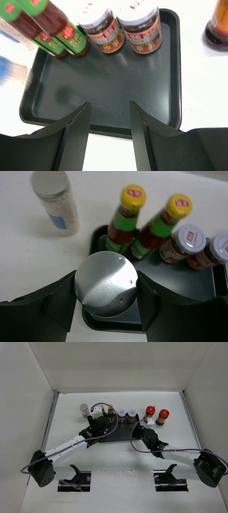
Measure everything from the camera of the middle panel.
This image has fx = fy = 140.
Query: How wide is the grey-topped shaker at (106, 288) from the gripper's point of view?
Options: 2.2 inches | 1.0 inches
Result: 2.2 inches
